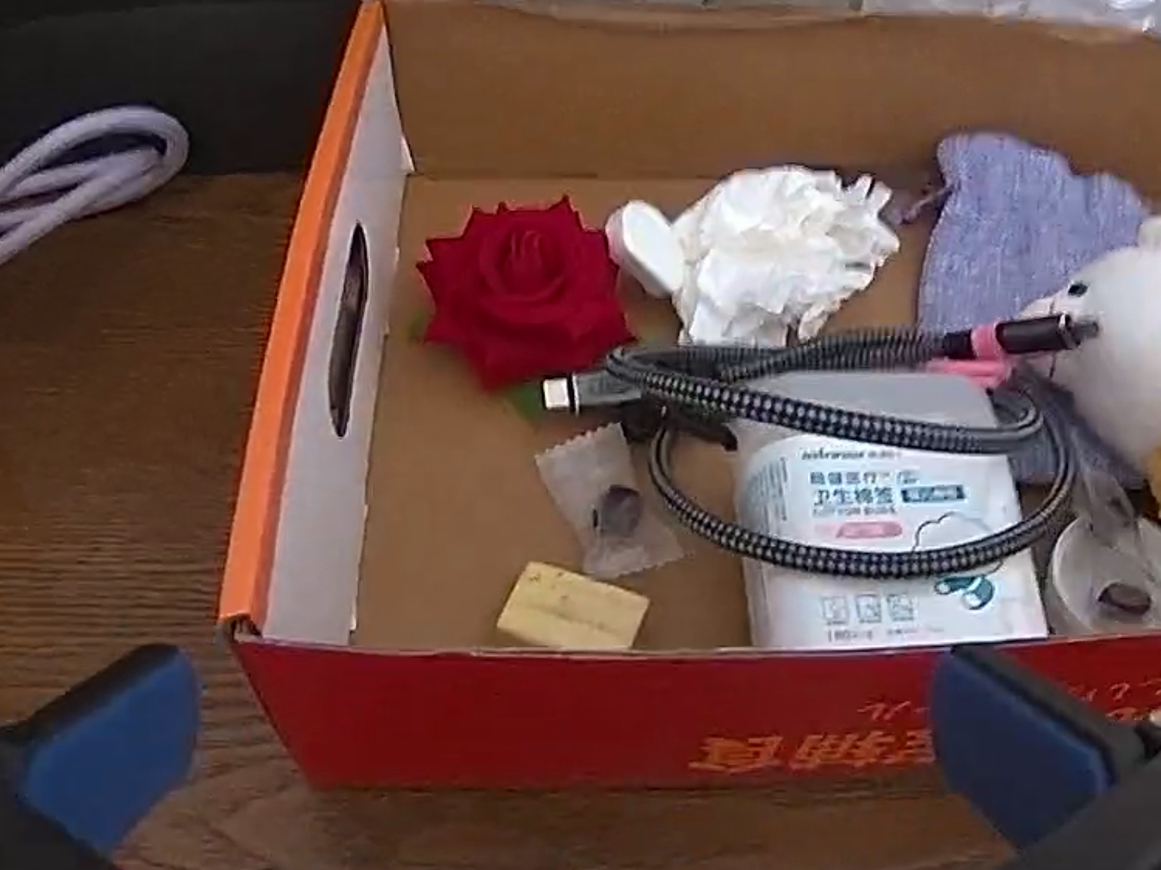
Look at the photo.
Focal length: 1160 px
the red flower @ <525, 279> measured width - 5 cm
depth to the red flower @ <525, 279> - 31 cm
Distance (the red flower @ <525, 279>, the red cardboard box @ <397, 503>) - 7 cm
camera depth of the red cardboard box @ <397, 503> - 30 cm
